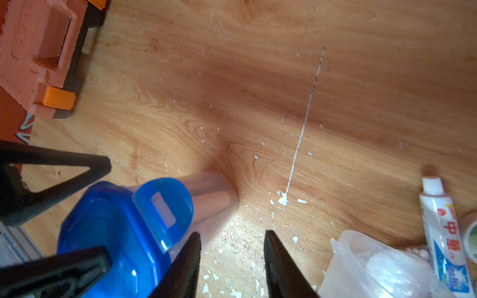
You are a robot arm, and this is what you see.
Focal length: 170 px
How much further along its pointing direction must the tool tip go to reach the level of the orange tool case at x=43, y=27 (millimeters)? approximately 276 mm
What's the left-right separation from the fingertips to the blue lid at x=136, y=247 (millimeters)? left 59 mm
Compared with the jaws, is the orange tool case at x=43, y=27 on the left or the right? left
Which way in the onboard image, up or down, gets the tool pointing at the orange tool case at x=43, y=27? up
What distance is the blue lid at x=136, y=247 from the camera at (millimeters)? approximately 100 mm
